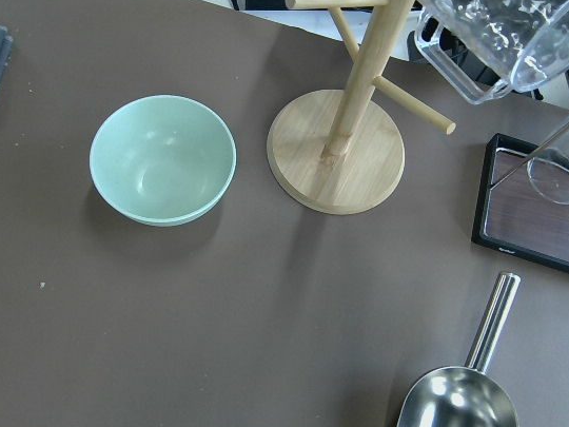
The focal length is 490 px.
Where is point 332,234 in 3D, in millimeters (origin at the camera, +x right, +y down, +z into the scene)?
(49, 22, 502)

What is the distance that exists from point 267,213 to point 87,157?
196mm

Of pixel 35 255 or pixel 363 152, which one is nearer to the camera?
pixel 35 255

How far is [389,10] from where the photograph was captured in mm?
339

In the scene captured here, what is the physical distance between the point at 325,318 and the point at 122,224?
220 millimetres

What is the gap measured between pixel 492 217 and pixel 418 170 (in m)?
0.090

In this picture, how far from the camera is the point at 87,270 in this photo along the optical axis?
0.458 metres

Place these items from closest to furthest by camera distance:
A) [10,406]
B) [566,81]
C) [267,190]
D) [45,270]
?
1. [10,406]
2. [45,270]
3. [267,190]
4. [566,81]

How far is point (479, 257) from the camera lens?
511 mm

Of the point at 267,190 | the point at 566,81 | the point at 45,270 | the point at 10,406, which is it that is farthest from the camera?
the point at 566,81

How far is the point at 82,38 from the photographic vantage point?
0.559m

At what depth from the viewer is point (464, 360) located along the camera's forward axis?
18.44 inches

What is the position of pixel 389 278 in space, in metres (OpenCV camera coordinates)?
(0.104, 0.065, 0.490)

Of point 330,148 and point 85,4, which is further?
point 85,4

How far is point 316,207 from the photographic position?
0.506m

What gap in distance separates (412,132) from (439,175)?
59 mm

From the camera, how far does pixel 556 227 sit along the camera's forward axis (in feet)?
1.721

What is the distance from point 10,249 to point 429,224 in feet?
1.380

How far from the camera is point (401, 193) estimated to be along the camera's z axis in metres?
0.529

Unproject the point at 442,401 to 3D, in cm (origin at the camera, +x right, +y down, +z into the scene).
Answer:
(13.7, 16.3, 42.9)

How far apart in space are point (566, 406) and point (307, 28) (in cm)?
58.0

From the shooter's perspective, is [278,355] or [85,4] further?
[85,4]

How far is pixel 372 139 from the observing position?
1.758ft
